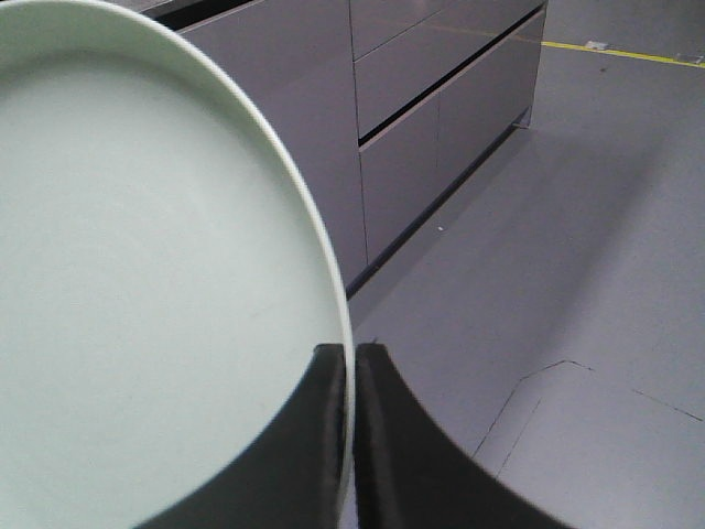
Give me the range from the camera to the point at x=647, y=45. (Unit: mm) I'd say 2849 mm.
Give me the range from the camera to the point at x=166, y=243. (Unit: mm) I'd say 145 mm.
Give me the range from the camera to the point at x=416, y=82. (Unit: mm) I'd say 1392 mm.
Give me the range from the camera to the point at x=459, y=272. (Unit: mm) I'd say 1616 mm.
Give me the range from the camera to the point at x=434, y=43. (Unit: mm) I'd say 1398 mm.
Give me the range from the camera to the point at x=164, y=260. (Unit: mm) I'd say 145 mm.
